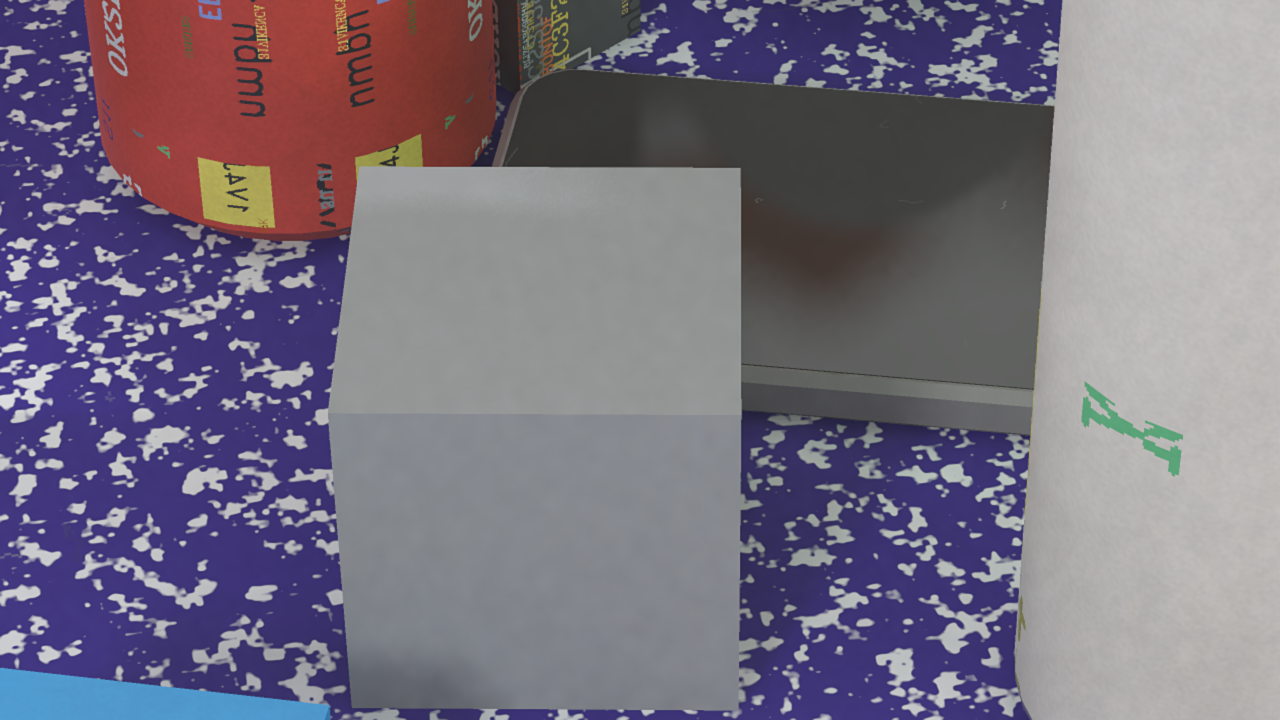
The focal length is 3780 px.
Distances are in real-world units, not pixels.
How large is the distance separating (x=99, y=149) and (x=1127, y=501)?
0.21 metres

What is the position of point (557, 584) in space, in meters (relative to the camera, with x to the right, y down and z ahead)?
(-0.010, 0.028, 0.476)

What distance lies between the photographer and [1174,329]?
42.3cm

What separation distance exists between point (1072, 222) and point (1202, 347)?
2.1 centimetres

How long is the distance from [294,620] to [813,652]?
0.07m

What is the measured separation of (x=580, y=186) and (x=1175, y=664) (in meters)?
0.10

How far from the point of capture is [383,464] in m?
0.46

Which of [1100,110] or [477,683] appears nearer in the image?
[1100,110]

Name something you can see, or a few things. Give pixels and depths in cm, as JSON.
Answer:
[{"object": "cube", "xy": [540, 438], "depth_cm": 46.1}]

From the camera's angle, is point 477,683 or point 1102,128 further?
point 477,683

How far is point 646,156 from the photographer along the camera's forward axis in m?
0.57

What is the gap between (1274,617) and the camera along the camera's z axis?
0.45 metres

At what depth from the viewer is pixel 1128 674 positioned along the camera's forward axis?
0.46 m

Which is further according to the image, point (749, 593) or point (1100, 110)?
point (749, 593)

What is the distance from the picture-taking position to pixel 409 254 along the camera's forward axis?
1.585ft

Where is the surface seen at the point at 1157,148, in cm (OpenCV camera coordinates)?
(5.6, -2.3, 41.0)

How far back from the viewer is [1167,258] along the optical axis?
41.8 cm

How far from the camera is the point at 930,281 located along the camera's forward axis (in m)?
0.55
